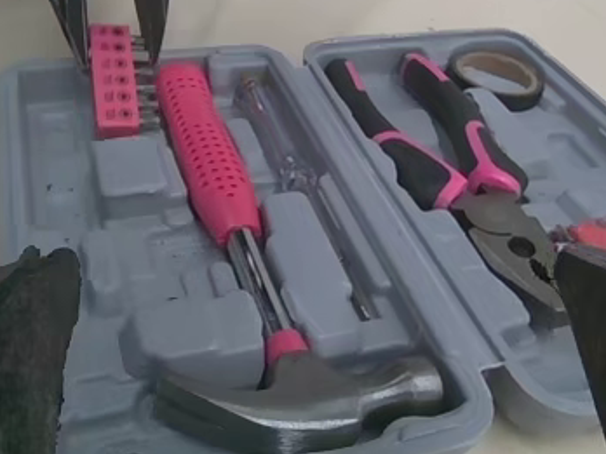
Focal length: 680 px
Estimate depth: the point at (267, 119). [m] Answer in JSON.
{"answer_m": 0.272}
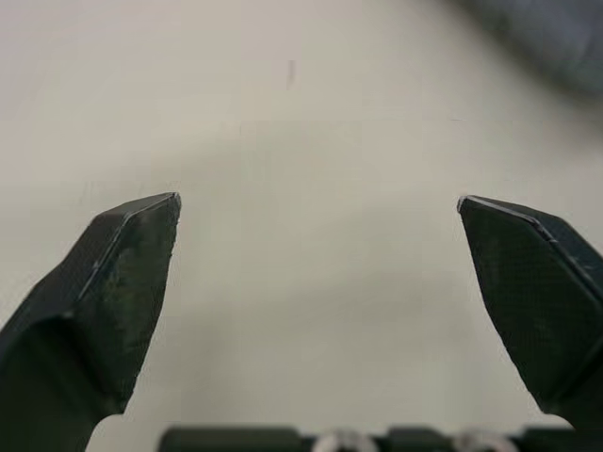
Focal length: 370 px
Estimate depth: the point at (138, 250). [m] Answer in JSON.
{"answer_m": 0.072}
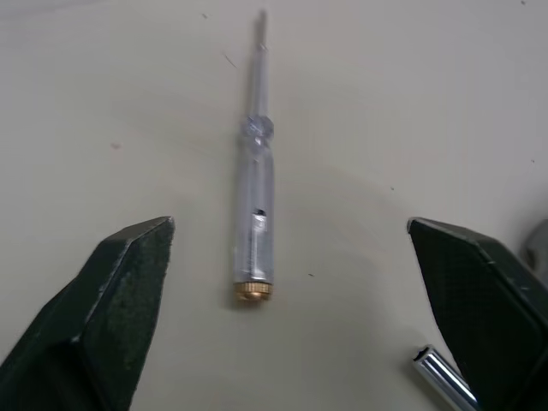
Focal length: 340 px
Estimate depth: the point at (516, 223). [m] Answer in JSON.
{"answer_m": 0.118}
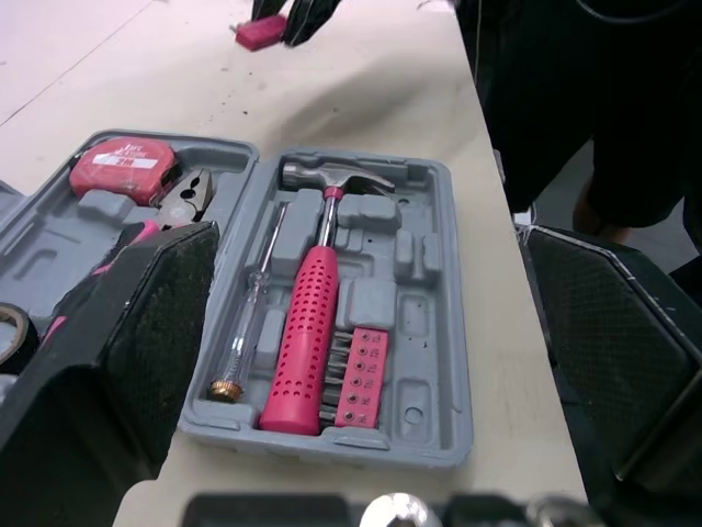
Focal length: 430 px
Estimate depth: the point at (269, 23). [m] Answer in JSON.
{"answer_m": 0.288}
